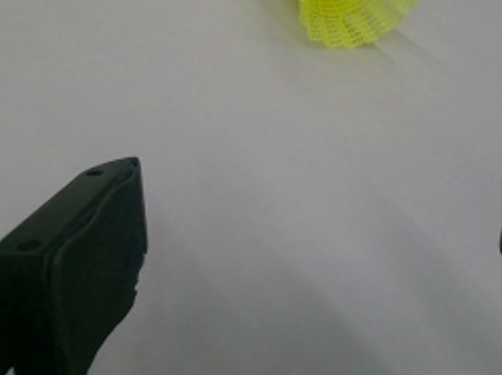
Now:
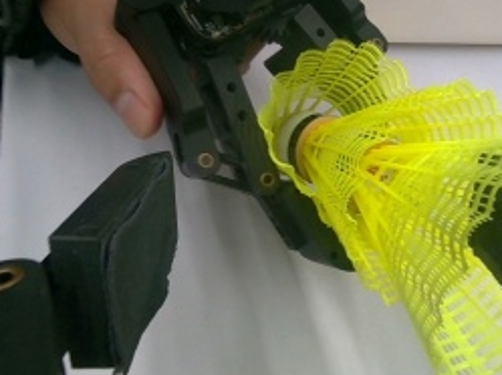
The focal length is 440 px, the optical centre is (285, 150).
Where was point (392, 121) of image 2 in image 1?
moved
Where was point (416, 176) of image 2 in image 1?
moved
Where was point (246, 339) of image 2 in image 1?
out of view
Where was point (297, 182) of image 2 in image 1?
moved
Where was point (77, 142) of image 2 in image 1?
out of view
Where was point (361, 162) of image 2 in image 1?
moved
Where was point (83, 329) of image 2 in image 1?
on the gripper
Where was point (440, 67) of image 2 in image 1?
out of view
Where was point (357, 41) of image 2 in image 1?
moved
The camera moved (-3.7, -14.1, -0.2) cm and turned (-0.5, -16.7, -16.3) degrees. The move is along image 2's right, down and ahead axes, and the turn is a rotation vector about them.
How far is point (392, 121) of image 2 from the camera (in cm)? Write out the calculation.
Same point in image 1: it moved, so can't triangulate
Depth by eye ≈ 13.2 cm
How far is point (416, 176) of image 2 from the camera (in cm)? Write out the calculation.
Same point in image 1: it moved, so can't triangulate
Depth by eye ≈ 11.2 cm
